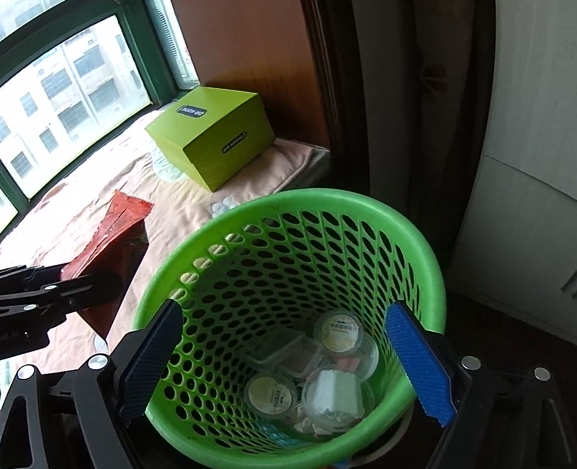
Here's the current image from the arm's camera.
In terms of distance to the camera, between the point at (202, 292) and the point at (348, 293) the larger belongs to the point at (348, 293).
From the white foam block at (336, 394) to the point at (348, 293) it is 13.3 cm.
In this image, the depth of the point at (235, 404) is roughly 29.7 cm.
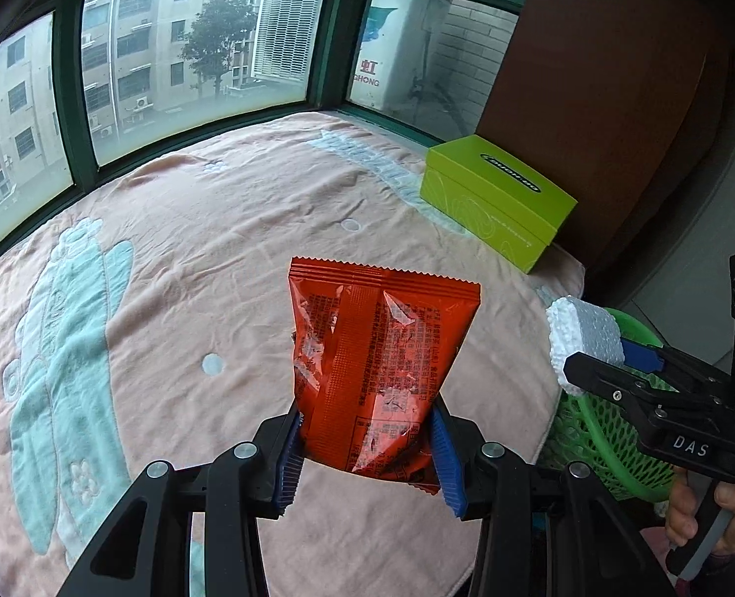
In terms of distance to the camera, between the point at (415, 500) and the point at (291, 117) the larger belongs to the point at (291, 117).
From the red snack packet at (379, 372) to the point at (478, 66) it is 124.9 cm.
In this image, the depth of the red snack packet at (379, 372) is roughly 11.0 cm.
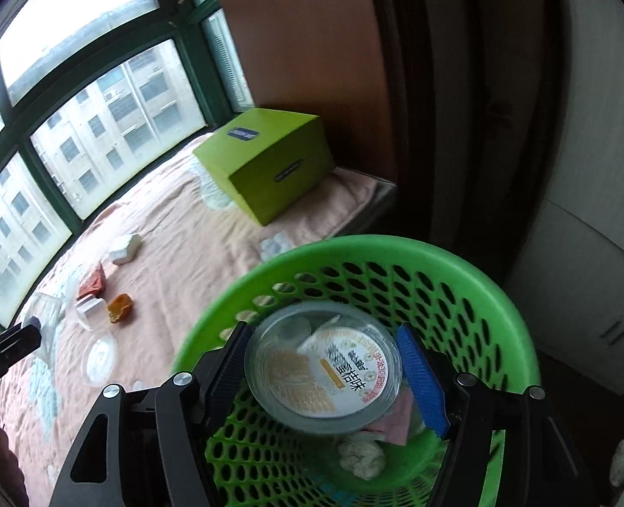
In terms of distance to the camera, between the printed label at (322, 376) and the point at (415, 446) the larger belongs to the point at (415, 446).
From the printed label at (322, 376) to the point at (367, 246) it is 14.3 cm.
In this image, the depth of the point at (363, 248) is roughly 23.0 cm.
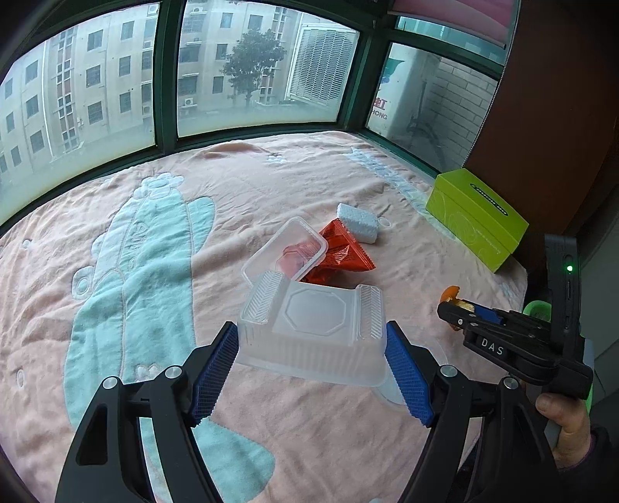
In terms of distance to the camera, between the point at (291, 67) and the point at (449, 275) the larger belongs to the point at (291, 67).
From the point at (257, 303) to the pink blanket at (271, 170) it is 38.3 cm.
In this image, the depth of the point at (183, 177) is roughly 38.3 cm.
